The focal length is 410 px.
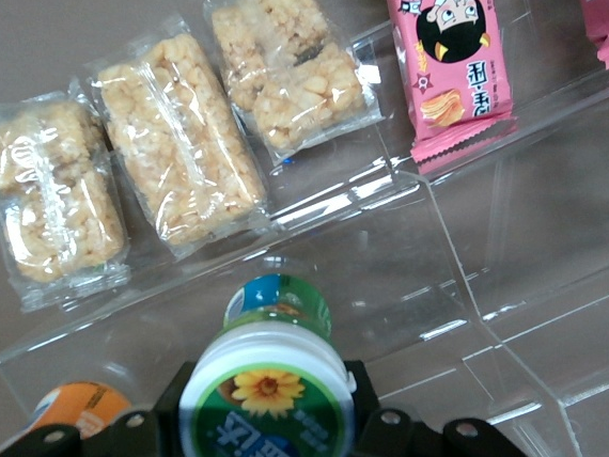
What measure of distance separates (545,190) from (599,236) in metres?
0.051

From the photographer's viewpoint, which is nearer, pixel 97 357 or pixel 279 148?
pixel 279 148

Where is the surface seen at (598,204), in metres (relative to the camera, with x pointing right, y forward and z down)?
(0.200, 0.278, -0.016)

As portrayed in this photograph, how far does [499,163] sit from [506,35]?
81mm

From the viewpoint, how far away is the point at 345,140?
0.881 ft

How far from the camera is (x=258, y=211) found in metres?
0.229

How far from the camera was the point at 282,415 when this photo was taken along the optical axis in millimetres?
119

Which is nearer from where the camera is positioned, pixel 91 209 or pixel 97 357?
pixel 91 209

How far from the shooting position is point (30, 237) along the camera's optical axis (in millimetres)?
227

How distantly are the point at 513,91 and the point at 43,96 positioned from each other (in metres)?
0.303

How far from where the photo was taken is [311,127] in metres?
0.218

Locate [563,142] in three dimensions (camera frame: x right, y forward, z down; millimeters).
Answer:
(172, 273, -57)

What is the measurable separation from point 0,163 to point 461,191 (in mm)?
278

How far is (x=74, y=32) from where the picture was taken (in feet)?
0.869

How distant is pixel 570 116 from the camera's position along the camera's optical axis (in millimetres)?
270

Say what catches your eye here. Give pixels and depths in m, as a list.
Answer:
- green gum (267, 408): 0.118 m

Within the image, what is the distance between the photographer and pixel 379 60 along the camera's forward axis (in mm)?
263

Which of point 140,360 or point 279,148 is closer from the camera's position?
point 279,148
